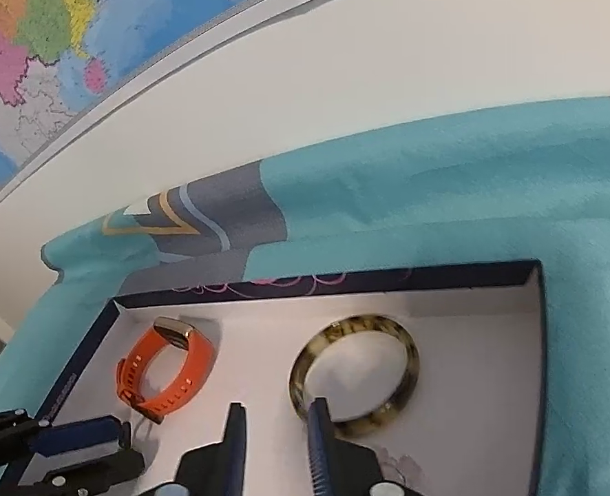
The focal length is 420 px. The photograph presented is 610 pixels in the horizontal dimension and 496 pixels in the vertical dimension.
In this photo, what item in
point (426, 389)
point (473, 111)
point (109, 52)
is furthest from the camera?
point (109, 52)

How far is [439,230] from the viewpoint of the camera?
244mm

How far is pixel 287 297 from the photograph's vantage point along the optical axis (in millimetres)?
226

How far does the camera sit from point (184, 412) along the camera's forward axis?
21.8cm

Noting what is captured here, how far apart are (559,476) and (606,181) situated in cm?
17.6

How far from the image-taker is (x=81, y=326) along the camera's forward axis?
1.242 ft

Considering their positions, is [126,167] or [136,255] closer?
[126,167]

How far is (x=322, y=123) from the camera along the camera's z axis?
0.950ft

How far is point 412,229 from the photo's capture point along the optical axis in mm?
265

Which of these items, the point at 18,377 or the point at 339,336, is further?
the point at 18,377

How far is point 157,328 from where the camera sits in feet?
0.848

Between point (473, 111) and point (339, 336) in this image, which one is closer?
point (339, 336)

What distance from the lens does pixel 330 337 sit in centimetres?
20.7

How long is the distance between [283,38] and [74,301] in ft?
1.223

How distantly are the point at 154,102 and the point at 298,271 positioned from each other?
196 mm

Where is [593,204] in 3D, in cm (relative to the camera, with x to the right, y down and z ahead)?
(17.2, -3.3, 20.9)

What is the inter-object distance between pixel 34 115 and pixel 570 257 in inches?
19.56

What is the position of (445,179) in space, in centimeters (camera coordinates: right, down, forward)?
(8.8, -4.5, 25.4)

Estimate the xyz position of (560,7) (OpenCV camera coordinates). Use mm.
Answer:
(140, -137, 173)

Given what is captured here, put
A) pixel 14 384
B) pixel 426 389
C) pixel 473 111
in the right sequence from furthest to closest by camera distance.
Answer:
1. pixel 14 384
2. pixel 473 111
3. pixel 426 389

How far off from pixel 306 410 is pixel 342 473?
0.098 metres

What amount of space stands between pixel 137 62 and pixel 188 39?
0.187ft

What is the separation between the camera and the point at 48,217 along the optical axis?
1.744 feet
